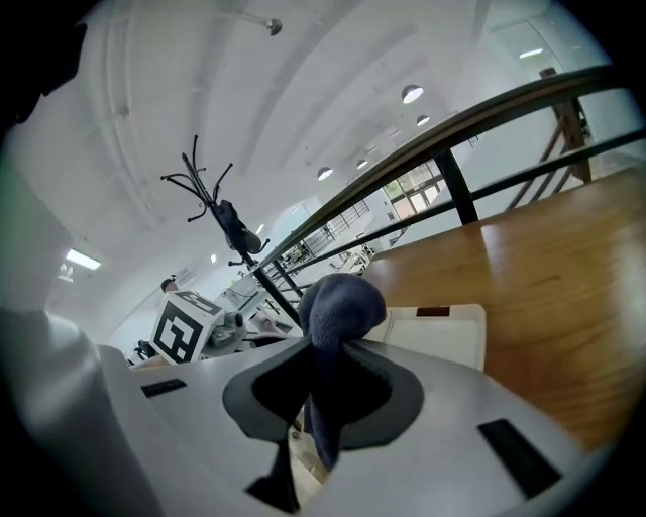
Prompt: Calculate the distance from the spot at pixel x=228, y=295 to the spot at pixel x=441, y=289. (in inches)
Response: Somewhere around 82.4 in.

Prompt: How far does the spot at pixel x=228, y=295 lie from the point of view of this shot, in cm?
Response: 172.6 cm.

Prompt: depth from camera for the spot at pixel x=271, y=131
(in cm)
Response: Its depth is about 339.8 cm.

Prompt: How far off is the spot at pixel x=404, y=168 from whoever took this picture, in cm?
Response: It's about 42.1 cm away.

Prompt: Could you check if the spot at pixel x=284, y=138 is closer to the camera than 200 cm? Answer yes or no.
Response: No.

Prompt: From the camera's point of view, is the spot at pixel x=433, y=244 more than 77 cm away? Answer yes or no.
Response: No.

